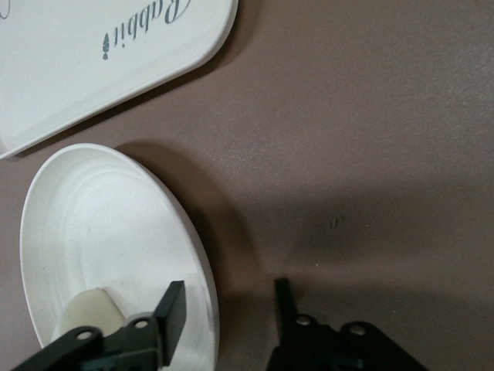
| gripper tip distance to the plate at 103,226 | 0.112 m |
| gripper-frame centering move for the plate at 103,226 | 0.094 m left, 0.025 m up |
